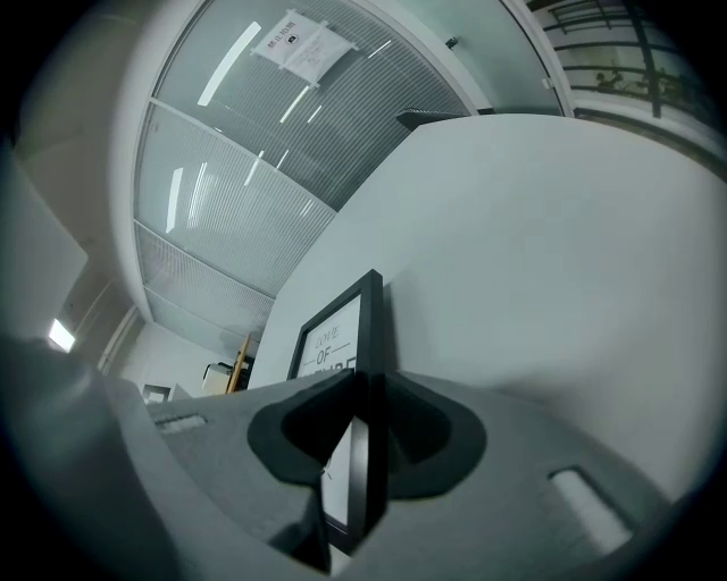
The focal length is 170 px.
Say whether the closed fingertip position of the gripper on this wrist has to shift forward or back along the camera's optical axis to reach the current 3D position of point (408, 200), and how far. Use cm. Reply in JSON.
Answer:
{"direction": "forward", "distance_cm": 10.8}

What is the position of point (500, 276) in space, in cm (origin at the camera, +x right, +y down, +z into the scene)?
(8.0, -0.7, 8.7)

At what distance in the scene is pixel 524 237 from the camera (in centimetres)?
8.2

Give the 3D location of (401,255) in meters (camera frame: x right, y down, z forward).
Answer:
(0.036, -0.033, 0.174)

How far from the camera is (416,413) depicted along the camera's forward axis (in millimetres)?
68

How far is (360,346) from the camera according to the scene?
0.118 meters

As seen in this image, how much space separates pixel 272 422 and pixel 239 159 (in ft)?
3.239

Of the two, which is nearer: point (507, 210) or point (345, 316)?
point (507, 210)

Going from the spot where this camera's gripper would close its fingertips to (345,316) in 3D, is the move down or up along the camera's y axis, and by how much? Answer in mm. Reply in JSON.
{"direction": "up", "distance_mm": 28}

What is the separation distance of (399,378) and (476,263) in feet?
0.292

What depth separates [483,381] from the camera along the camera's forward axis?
7.1 cm

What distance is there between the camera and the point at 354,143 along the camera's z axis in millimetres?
616

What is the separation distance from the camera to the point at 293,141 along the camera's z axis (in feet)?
1.881

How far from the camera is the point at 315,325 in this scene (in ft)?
0.595

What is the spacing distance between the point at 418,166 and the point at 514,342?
0.923 feet

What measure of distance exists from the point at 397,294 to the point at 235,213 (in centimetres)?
99.1

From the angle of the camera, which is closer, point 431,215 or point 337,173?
point 431,215

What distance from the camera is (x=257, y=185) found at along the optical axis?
664 mm

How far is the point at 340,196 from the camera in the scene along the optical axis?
777mm

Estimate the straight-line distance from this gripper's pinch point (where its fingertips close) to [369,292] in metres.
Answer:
0.059

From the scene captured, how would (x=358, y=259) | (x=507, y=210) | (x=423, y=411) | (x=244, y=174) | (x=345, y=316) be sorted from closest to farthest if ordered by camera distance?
(x=423, y=411) < (x=507, y=210) < (x=345, y=316) < (x=358, y=259) < (x=244, y=174)

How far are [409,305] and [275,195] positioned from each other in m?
0.876

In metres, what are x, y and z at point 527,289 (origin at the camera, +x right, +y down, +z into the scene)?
(0.086, 0.001, 0.072)

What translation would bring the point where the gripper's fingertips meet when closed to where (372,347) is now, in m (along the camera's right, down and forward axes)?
(0.010, -0.012, 0.007)

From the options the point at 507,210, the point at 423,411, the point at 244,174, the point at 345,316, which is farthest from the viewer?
the point at 244,174

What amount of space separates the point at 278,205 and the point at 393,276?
0.837 m

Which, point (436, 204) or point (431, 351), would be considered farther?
point (436, 204)
